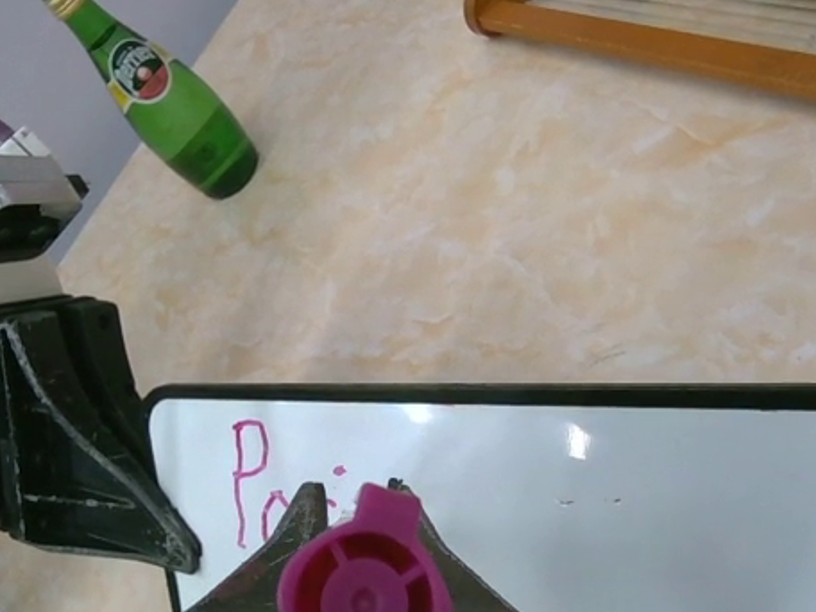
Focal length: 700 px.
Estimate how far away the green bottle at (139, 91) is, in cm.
52.3
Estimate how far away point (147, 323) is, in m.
0.573
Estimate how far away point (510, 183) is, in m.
0.435
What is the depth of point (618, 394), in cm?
17.8
